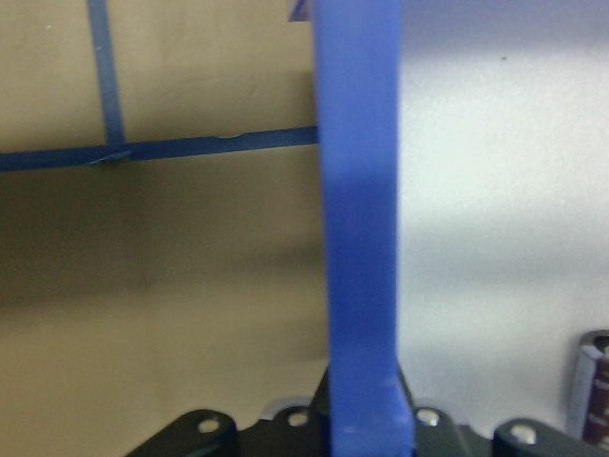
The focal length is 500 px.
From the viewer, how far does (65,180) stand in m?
0.285

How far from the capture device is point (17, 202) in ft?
0.935

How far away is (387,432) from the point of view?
89mm

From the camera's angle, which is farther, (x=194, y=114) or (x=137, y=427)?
(x=137, y=427)

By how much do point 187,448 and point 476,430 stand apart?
59mm

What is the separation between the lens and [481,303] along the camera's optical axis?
1.057ft

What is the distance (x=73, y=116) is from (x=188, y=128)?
6.2cm

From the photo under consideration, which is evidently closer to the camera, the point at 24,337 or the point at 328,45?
the point at 328,45

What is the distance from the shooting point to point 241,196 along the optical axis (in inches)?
11.62

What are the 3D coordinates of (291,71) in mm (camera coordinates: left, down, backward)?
(7, -89, -282)

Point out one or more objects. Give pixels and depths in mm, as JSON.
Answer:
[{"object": "blue wall", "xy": [360, 227], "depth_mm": 79}]

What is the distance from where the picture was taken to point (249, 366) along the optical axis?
1.048 ft

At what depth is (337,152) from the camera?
7.5 centimetres

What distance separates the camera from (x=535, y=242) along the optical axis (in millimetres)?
315

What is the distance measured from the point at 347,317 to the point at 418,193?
22.9 centimetres

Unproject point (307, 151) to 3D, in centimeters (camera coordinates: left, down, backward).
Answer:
(-0.2, -4.5, -29.3)

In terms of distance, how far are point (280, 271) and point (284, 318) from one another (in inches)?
1.20

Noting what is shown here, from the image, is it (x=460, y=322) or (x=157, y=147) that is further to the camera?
(x=460, y=322)
